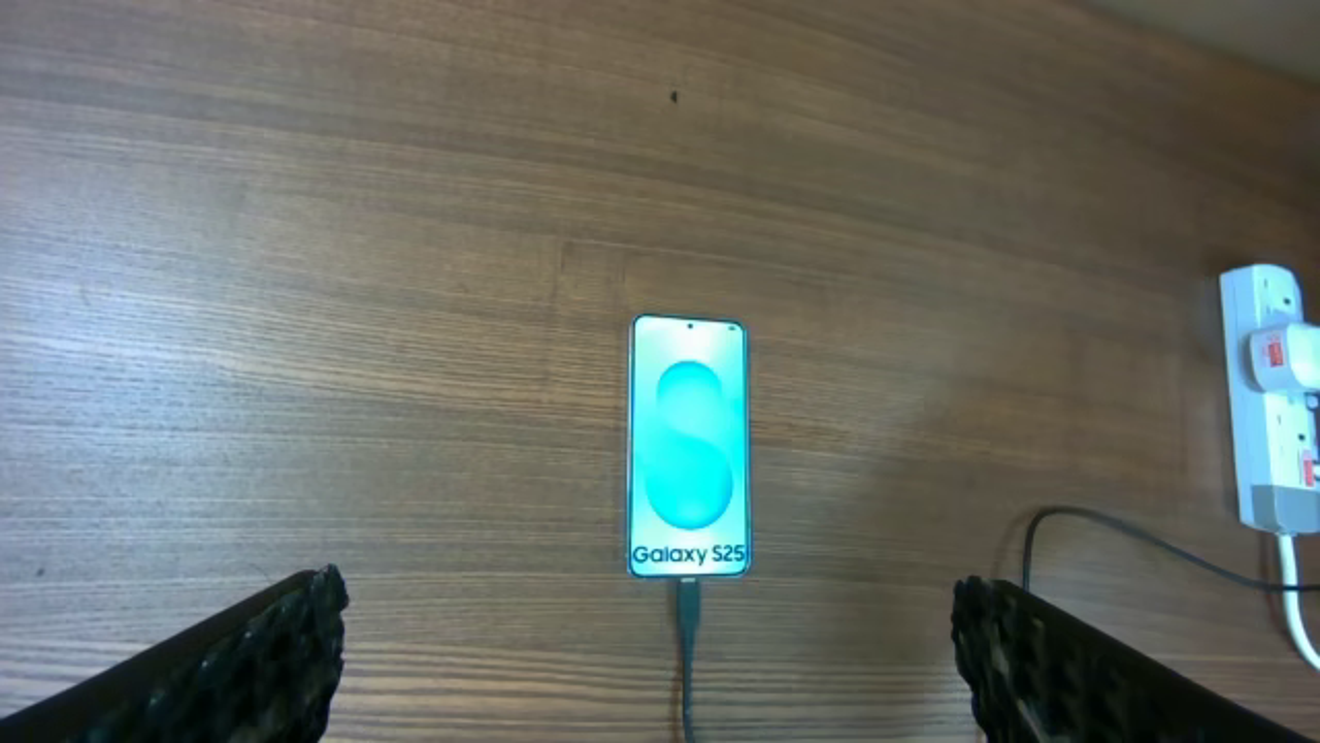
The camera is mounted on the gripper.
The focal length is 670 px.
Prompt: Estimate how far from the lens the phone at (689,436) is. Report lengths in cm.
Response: Looks like 38.0 cm.

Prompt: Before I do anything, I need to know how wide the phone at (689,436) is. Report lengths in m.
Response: The phone at (689,436): about 0.070 m.

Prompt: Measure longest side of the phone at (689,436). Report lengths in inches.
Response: I'd put the phone at (689,436) at 5.7 in.

